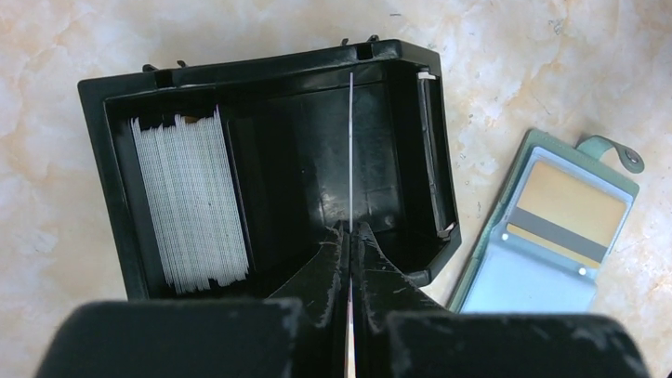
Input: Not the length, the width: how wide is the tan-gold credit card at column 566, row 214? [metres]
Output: 0.053 metres
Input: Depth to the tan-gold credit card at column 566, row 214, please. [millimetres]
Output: 286 millimetres
